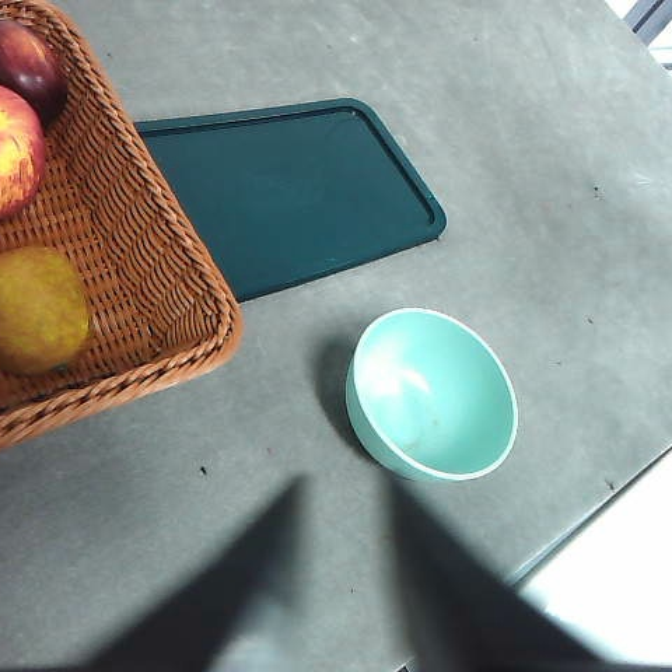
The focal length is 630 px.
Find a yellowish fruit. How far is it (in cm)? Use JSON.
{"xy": [31, 308], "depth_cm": 32.4}
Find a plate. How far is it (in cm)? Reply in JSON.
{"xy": [287, 188], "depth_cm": 51.6}
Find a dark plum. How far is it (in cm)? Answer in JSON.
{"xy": [14, 62], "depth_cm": 37.8}
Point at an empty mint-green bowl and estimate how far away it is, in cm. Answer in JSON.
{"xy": [433, 395], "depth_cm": 46.7}
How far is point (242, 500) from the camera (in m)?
0.379
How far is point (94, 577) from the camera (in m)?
0.329
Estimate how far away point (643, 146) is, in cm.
81.3
